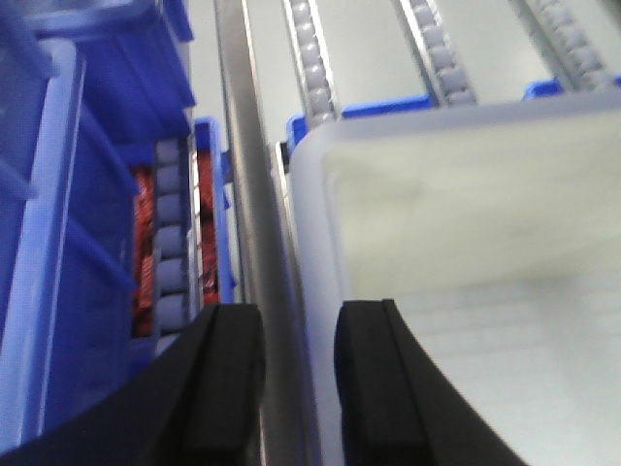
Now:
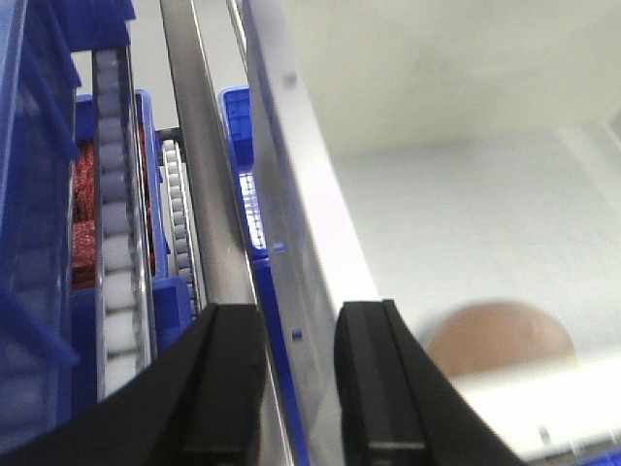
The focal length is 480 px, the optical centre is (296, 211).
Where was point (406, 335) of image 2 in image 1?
on the gripper
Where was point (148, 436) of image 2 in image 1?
on the gripper
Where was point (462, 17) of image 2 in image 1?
[592, 207]
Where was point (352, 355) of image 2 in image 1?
on the gripper
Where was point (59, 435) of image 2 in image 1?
on the gripper
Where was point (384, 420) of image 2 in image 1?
on the gripper
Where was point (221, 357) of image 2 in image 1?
on the gripper
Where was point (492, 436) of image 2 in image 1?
on the gripper
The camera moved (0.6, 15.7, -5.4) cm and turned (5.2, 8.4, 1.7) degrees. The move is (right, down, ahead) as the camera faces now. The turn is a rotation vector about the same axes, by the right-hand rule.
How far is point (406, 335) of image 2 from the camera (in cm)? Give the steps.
Same point in image 1: it moves with the camera, so can't triangulate
Depth: about 10.1 cm
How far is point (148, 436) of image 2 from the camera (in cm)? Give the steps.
Same point in image 1: it moves with the camera, so can't triangulate
Depth: about 6.6 cm
